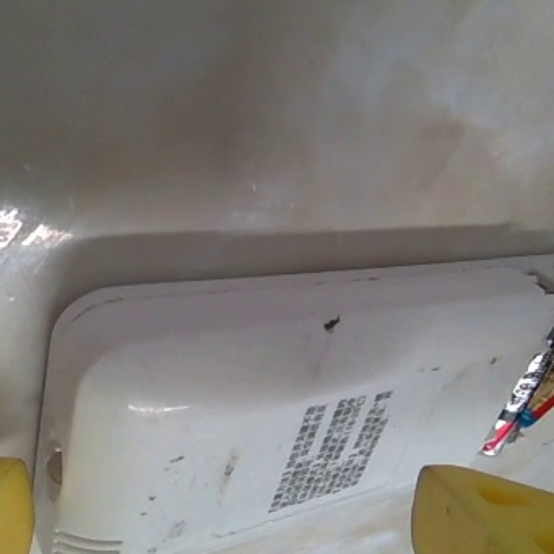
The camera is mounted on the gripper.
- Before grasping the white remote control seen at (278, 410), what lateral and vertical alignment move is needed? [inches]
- Needs 0.3 inches right and 0.3 inches up to point at the white remote control seen at (278, 410).
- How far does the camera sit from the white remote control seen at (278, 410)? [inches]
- Depth: 3.8 inches.
